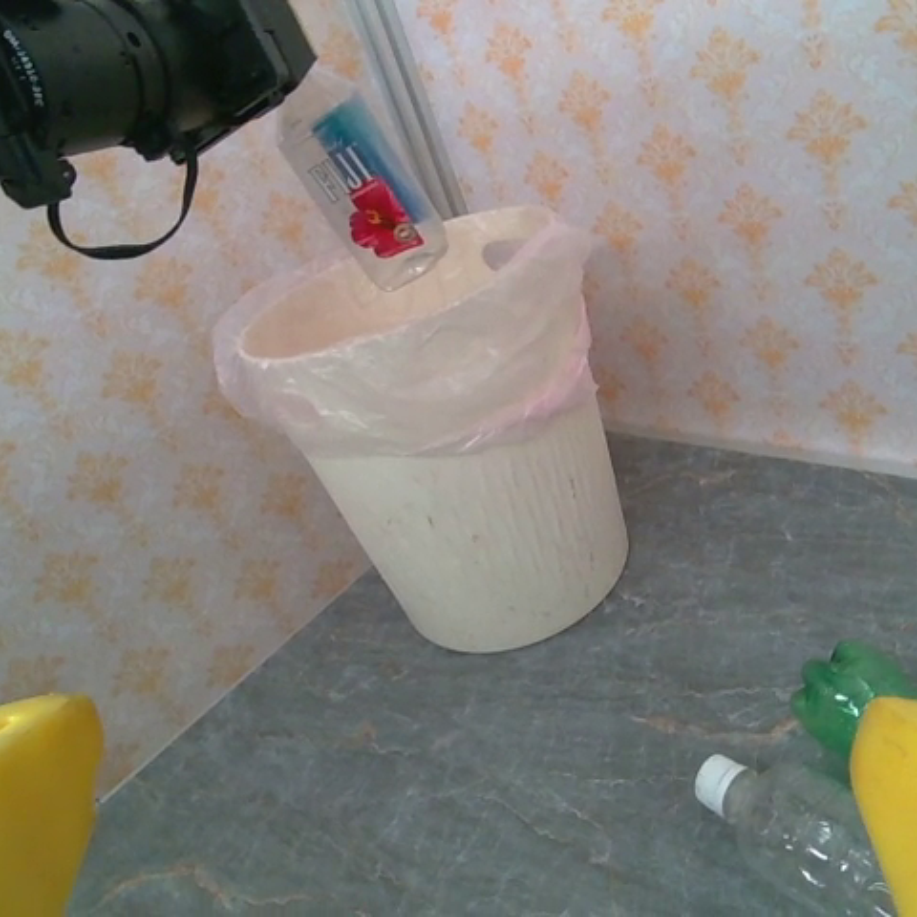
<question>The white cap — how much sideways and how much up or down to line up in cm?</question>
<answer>right by 13.7 cm, down by 27.6 cm</answer>
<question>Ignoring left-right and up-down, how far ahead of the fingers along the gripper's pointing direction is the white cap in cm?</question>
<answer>23.1 cm</answer>
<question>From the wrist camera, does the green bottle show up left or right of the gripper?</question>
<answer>right</answer>
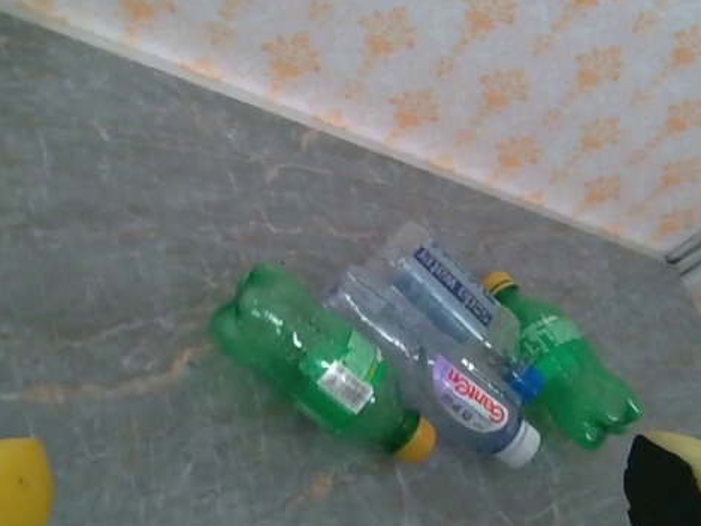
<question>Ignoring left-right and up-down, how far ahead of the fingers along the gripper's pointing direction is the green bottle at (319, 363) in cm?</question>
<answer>20.9 cm</answer>
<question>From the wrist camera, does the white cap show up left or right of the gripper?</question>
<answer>right</answer>
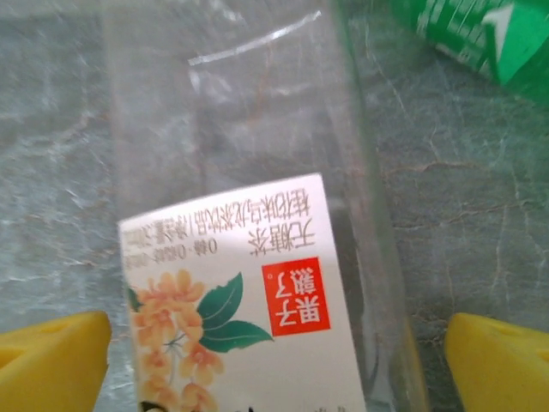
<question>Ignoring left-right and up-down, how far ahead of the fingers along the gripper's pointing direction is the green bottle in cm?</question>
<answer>1.8 cm</answer>
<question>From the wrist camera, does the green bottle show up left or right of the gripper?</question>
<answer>right</answer>
